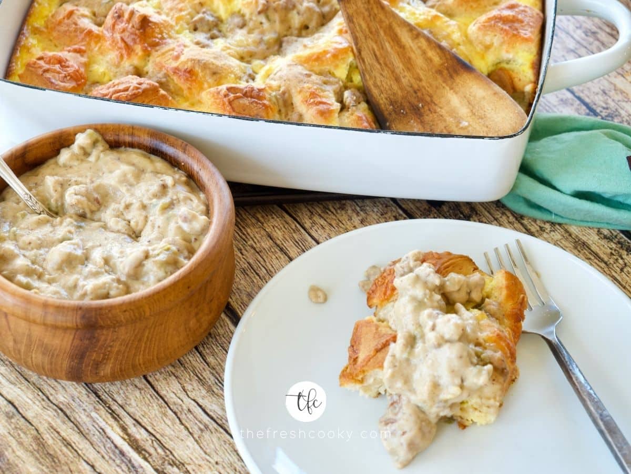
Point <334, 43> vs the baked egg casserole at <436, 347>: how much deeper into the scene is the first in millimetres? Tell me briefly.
Measured from the camera, point <334, 43> sits behind the baked egg casserole at <436, 347> by 171 mm.
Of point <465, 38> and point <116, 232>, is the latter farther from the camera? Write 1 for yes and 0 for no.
0
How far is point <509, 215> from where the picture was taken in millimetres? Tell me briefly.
The camera is separated from point <509, 215> by 740 mm.
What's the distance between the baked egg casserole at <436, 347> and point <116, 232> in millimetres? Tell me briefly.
The straight-line distance between the baked egg casserole at <436, 347> and point <116, 232> is 204 mm.
